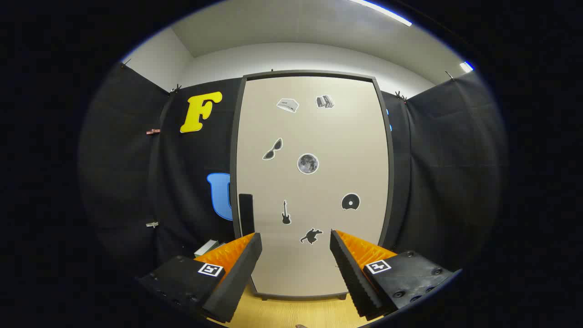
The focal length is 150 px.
### Distance of the dark vertical handle at (246, 214) from the lens? Use a full sentence.
In this image, the depth of the dark vertical handle at (246, 214) is roughly 31.7 centimeters.

### How far back from the lens is the cabinet at (312, 182)? Use a full sentence.
The z-distance from the camera to the cabinet at (312, 182) is 31.0 centimeters.

### In this photo, does the disc at (350, 202) lie less than 20 centimeters from the point the shot was taken from? Yes or no?
no

### How far does the guitar at (284, 214) lie from the point of view of this shot? Use a full sentence.
The depth of the guitar at (284, 214) is 31.2 centimeters.

